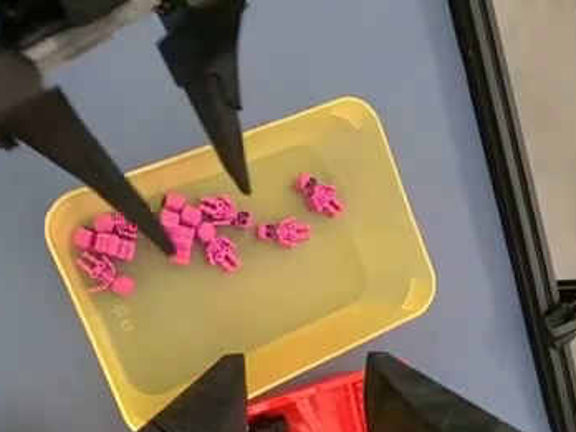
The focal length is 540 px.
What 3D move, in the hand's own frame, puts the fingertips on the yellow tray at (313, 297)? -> The gripper should go 2.7 cm right, 6.9 cm down and 23.5 cm forward.
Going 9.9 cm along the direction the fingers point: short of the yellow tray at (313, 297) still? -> yes
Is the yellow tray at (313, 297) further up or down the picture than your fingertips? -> The yellow tray at (313, 297) is further up in the picture.
